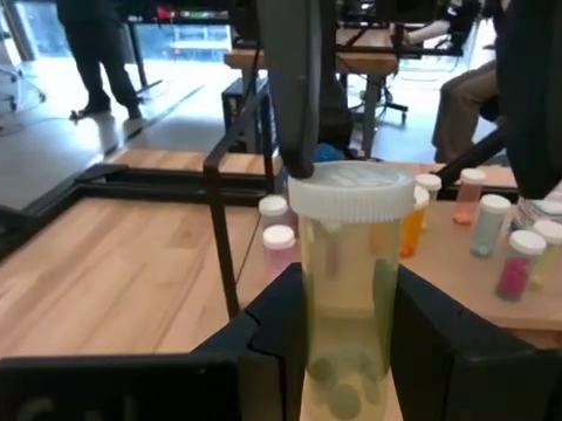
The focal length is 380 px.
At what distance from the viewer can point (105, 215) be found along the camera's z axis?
0.560 metres

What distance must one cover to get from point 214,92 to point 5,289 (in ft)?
12.764

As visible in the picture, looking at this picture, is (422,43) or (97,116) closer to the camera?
(422,43)

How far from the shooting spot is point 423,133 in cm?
286.6

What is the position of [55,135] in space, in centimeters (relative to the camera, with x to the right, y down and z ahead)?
(-186.7, -62.7, 325.9)

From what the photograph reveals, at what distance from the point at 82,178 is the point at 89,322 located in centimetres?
31.1

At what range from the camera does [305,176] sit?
80 millimetres

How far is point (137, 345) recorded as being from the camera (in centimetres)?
35.9

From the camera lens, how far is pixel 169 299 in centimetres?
40.9

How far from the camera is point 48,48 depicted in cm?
435.6

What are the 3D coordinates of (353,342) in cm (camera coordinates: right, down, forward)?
(1.6, 3.0, 8.4)

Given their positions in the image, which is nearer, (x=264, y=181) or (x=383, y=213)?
(x=383, y=213)

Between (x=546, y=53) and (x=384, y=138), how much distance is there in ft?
9.457

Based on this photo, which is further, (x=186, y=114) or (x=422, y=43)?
(x=186, y=114)

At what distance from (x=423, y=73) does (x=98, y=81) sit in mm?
2863

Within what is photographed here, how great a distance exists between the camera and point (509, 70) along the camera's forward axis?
84mm

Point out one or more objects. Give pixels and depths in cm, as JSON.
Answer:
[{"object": "yellow-green medicine bottle", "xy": [344, 291], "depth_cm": 8.0}]

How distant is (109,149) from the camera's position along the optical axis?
9.809 ft
